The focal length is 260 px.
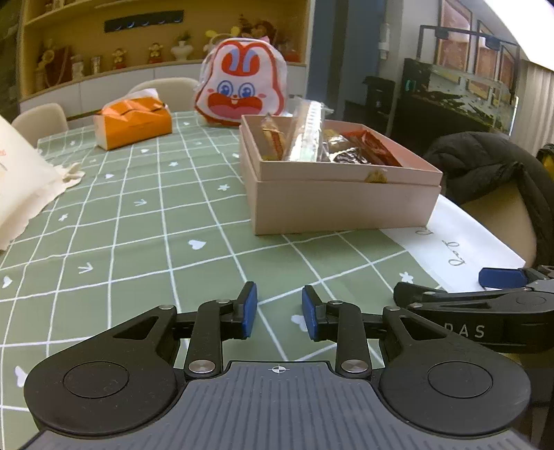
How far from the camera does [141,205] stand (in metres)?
0.26

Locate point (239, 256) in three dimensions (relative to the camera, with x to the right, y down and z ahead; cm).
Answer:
(-2.9, 2.1, 20.3)

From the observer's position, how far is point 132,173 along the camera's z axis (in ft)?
1.06

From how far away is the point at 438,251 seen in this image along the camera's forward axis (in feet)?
0.75

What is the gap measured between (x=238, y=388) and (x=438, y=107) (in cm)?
219.9

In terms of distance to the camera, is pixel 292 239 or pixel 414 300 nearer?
pixel 414 300

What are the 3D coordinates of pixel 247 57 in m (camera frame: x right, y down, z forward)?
(-0.063, -0.371, 0.469)

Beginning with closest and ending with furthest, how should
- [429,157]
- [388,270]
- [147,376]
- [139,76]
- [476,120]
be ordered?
[147,376], [388,270], [429,157], [139,76], [476,120]

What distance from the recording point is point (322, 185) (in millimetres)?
210

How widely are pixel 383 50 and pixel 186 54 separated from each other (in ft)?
5.67

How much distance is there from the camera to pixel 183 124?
55.8 centimetres

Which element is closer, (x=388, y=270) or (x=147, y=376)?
(x=147, y=376)

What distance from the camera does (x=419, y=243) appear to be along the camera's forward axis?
238mm

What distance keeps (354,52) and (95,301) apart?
316.3cm

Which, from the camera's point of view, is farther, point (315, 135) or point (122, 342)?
point (315, 135)

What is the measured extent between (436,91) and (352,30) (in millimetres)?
1359

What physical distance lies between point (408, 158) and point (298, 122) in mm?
145

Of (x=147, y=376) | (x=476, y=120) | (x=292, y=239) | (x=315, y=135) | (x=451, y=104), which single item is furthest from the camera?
(x=451, y=104)

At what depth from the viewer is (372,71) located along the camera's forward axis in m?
2.13

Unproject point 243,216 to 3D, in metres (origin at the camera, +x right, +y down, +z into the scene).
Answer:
(-0.033, -0.012, 0.252)

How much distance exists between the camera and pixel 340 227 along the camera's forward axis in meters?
0.24

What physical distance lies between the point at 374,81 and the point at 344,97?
794mm

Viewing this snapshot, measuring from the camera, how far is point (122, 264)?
0.18 m
